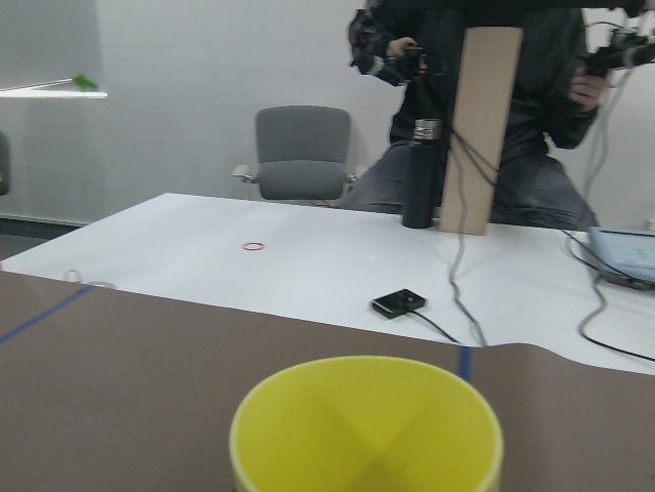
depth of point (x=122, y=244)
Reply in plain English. Measured from the camera, point (x=122, y=244) is 934 mm away.
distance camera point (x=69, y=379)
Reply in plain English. Relative to the camera, point (x=69, y=379) sits at a depth of 370 mm.
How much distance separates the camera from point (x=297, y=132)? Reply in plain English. Relative to the camera, point (x=297, y=132) sits at a depth of 1755 mm.
